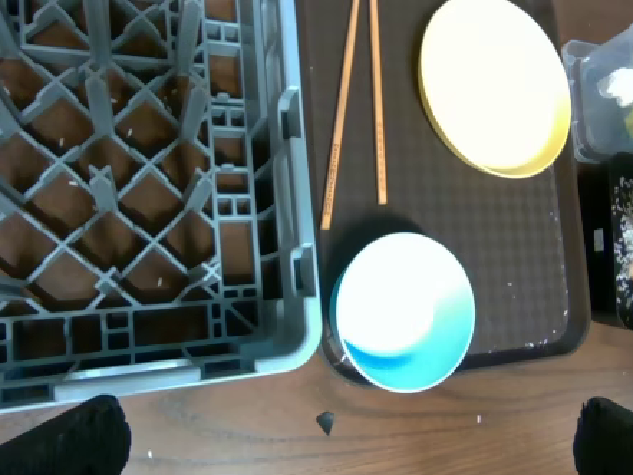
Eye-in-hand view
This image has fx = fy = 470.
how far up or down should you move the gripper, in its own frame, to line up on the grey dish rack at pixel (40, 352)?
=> 4.2 inches down
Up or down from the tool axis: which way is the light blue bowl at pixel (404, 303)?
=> down
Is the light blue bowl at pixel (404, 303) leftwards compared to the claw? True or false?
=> false
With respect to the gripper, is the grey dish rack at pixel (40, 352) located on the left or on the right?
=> left
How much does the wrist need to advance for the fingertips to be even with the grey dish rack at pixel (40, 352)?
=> around 6.3 inches
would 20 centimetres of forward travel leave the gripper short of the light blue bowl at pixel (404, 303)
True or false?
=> true
